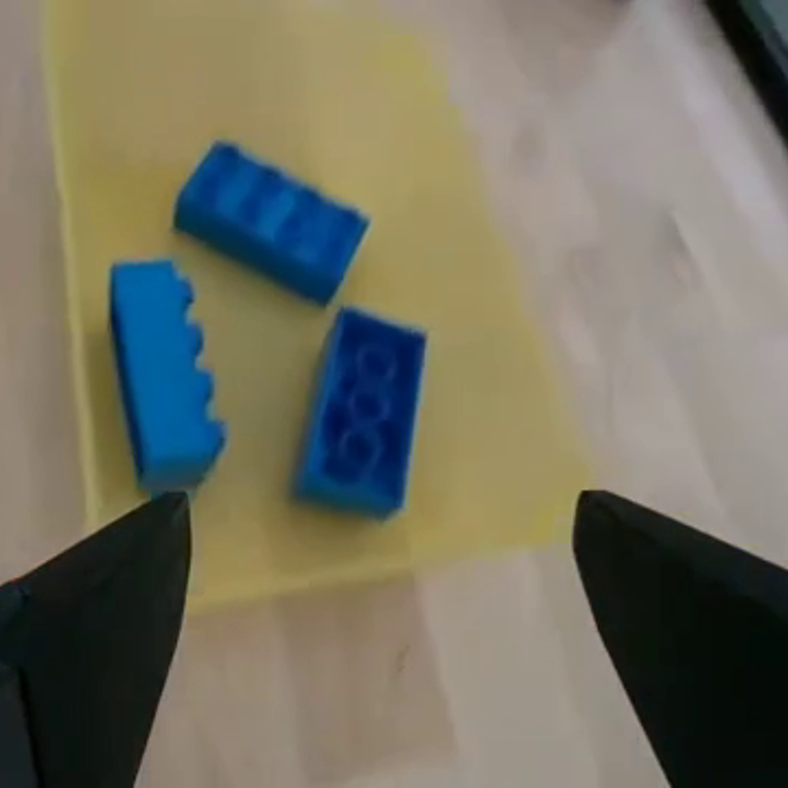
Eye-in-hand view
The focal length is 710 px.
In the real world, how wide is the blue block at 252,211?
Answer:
3.4 centimeters
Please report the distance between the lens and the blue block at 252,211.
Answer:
24.4 centimeters
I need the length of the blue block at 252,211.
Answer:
6.1 centimeters
